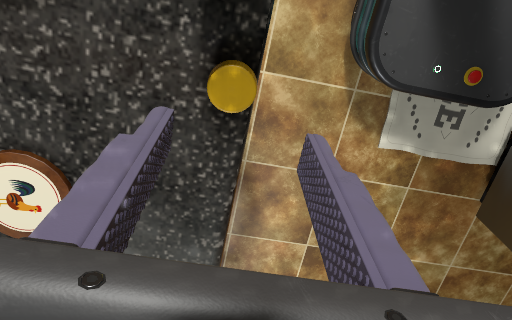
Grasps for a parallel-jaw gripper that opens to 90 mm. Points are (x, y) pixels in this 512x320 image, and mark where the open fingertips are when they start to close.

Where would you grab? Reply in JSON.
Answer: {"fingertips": [[471, 88], [476, 64]]}

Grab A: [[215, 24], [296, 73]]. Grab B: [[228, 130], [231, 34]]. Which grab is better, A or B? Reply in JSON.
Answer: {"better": "B", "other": "misses"}

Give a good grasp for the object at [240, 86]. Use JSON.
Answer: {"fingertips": [[195, 80], [270, 89]]}

